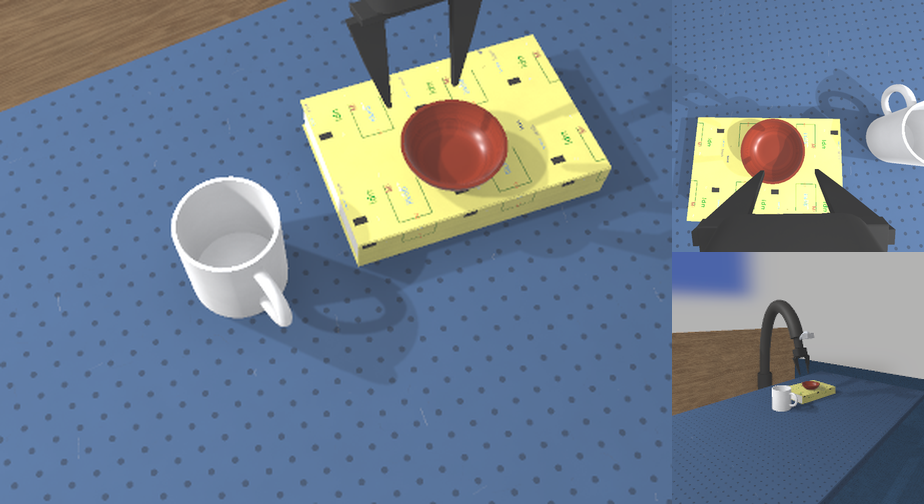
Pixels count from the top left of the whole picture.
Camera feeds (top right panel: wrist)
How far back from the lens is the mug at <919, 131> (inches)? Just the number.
10.3
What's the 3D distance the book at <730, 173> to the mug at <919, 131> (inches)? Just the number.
11.7
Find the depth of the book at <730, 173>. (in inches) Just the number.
8.6
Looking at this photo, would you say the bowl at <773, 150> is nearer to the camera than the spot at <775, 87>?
yep
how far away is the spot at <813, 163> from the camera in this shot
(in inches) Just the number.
8.9
